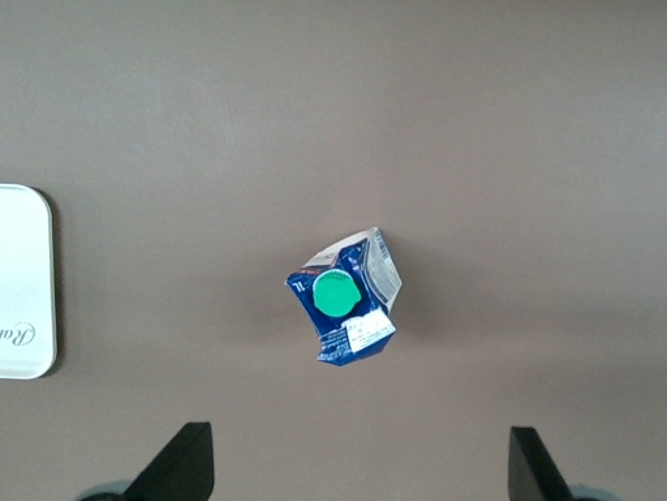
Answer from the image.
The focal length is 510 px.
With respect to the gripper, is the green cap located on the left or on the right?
Left

